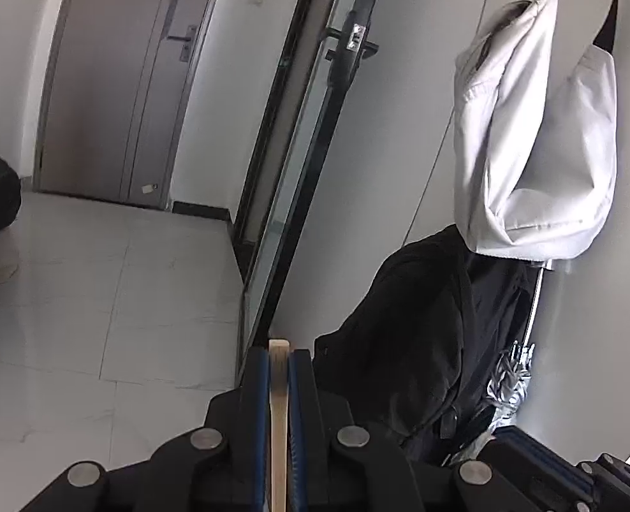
1. Estimate the extra distance from the camera to the spot at pixel (154, 210) compared with the spot at pixel (565, 97). [mm]
Estimated 1804 millimeters.
2. Find out if the spot at pixel (166, 173) is farther than 1000 millimeters from the camera
yes
3. I'd like to know how much farther the spot at pixel (192, 298) is than the spot at pixel (201, 447) from where the camera is. [mm]
Estimated 1402 millimeters.
4. For my depth test, please say which of the spot at pixel (341, 509) and the spot at pixel (281, 414) is the farther object.
I'd go with the spot at pixel (281, 414).
